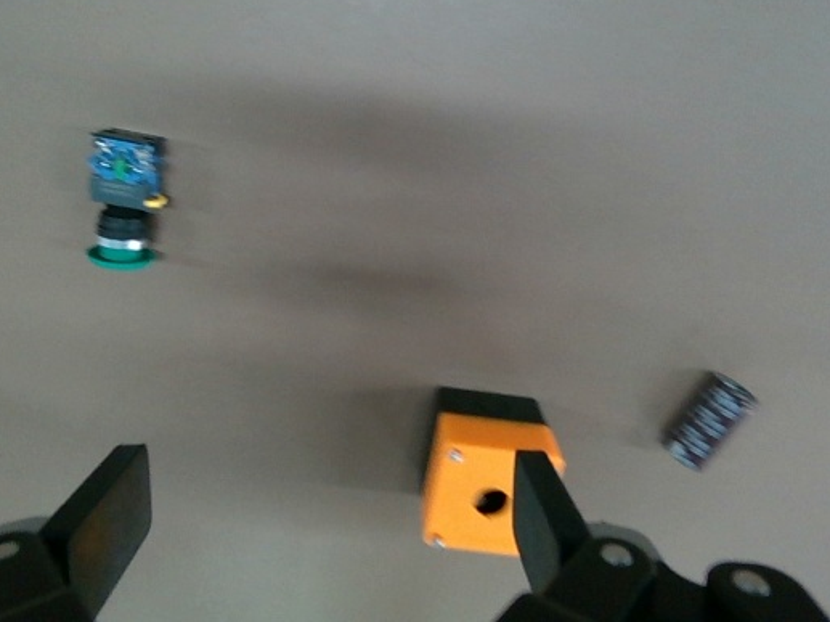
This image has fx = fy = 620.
Query: For an arm entering from the right edge of the camera's view, which of the orange cube near <490, 491> or the button near <122, 196> is first in line?
Options: the button | the orange cube
Result: the orange cube
Query: From the camera, which is not to the left of the other, the orange cube near <490, 491> or the button near <122, 196>?
Options: the orange cube | the button
Result: the orange cube
